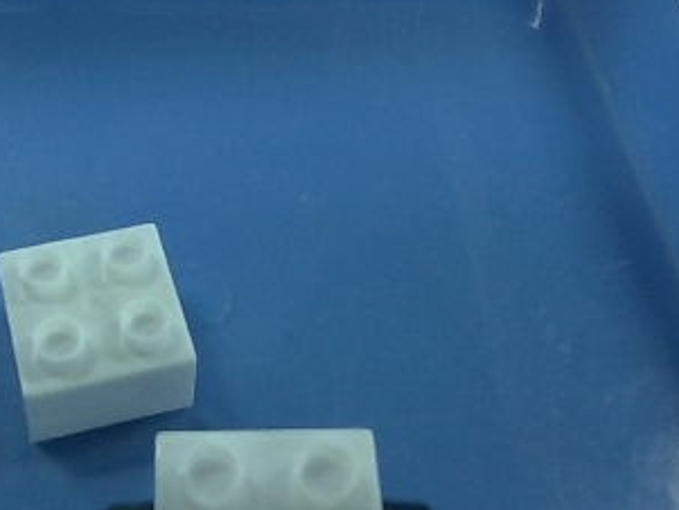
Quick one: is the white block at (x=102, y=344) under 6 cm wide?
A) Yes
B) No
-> A
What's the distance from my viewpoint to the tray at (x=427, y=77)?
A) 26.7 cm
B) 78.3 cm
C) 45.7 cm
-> A
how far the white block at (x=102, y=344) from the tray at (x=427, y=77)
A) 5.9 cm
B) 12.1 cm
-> B
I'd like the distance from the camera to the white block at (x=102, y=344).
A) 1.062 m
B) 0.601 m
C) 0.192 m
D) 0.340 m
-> C
